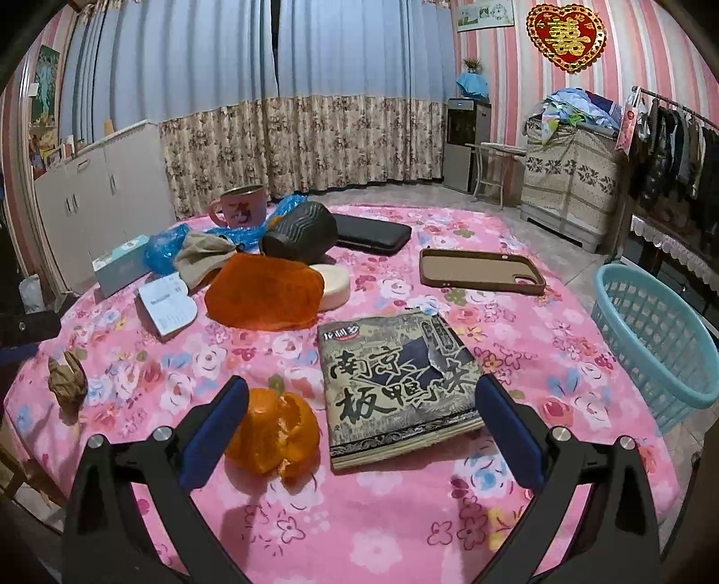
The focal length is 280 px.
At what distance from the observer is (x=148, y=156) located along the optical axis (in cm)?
114.0

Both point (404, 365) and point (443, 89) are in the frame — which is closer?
point (404, 365)

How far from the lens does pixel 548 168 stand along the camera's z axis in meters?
1.56

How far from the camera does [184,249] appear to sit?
0.30 meters

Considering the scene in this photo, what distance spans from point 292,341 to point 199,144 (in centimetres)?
230.6

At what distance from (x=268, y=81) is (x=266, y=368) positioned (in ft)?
7.95

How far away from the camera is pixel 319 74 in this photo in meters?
1.84

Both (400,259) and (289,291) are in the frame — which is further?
(400,259)

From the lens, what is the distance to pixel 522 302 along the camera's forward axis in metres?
0.25

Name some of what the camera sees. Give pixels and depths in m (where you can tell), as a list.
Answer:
- teal basket (652, 342)
- orange plastic bag (265, 292): 0.229 m
- tipped dark cup (299, 238): 0.274 m
- orange peel (274, 431): 0.115 m
- torn food packet (400, 387): 0.155 m
- phone case (481, 272): 0.299 m

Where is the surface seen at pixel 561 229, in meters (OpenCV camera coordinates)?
(1.513, -0.496, 1.652)

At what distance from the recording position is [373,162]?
2.54 meters

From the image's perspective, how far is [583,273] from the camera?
1236mm

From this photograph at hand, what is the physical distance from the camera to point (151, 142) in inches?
43.53

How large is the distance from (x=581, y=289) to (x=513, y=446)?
1516 millimetres

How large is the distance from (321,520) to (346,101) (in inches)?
107.92

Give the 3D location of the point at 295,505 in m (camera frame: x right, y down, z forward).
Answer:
(-0.033, 0.107, 0.108)

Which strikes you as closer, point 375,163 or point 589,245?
point 589,245
